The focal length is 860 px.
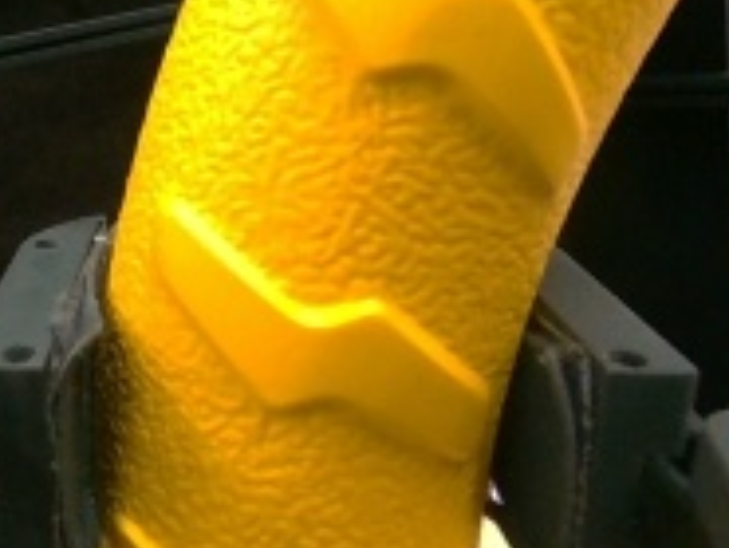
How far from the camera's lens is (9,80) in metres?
1.065

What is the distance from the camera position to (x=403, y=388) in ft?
0.239

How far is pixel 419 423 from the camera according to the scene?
7.5 centimetres

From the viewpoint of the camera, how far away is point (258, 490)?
0.074 meters

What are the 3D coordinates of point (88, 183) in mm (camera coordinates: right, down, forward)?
(-388, -127, 1157)

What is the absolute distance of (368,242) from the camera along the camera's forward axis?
0.225 feet

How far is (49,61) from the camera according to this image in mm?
1046

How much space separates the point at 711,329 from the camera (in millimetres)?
1385

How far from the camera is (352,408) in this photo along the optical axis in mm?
72

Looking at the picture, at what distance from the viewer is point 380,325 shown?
0.070 meters
